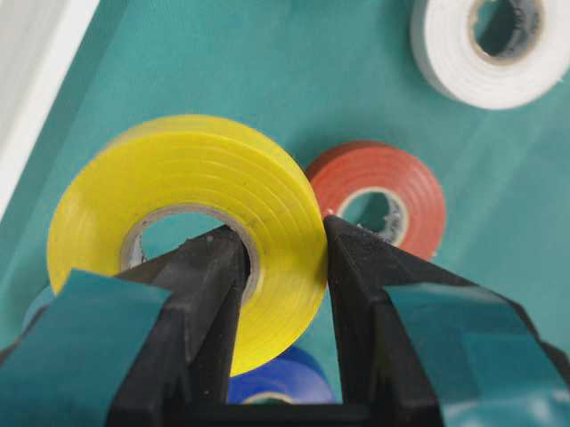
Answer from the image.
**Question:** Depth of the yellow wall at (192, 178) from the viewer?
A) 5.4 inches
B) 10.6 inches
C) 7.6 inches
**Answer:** A

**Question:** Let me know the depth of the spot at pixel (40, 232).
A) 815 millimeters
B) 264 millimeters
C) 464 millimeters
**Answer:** B

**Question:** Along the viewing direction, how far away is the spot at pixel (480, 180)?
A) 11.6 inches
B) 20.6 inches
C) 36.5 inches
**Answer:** A

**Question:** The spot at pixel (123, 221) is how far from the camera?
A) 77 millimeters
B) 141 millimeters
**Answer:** B

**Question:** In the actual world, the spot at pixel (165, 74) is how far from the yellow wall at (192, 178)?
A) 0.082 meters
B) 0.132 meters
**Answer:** B

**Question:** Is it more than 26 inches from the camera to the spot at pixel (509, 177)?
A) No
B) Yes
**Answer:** A

